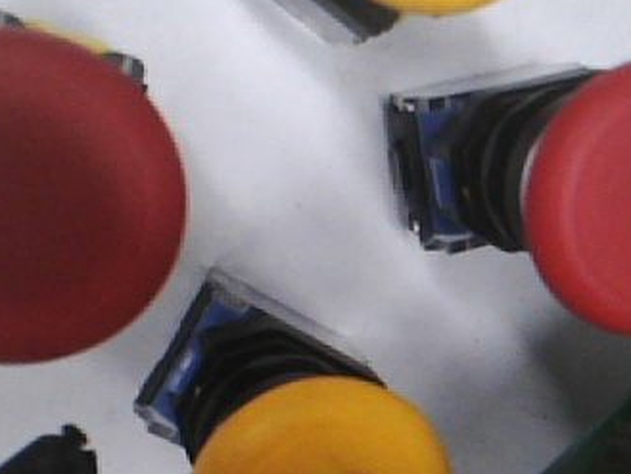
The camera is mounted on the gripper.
Prompt: What's the depth to the large red button at pixel (x=8, y=194)? Measure in centimeters. Round it.
Response: approx. 11 cm

Prompt: I need to know: is the surface at (x=261, y=0) over 9.3 cm from the camera? Reply YES or NO.
Response: YES

Prompt: Guess how far the surface at (x=227, y=85) is from the lens. Measure in centimeters. Round it.
Response: approx. 19 cm

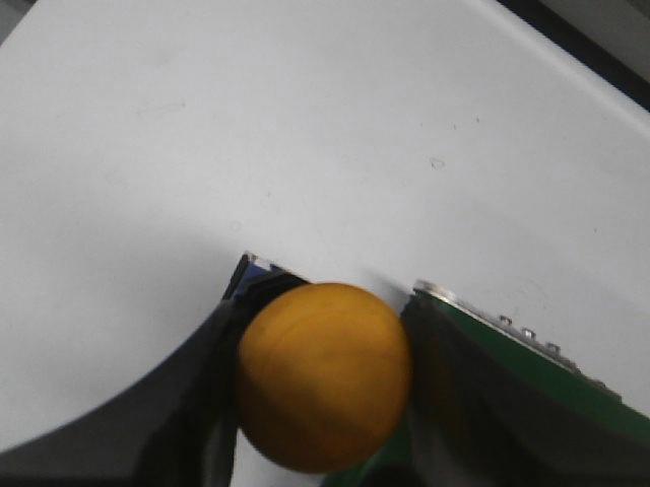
Prompt: What's the depth to the surface at (x=448, y=77)? Measure in centimeters. Round it.
Response: approx. 31 cm

Prompt: I need to know: is the yellow button at pixel (x=324, y=375) over 5 cm from the camera? Reply YES or NO.
Response: YES

Prompt: Guess how far the surface at (x=76, y=265) is from the lens. Measure in centimeters. Round it.
Response: approx. 25 cm

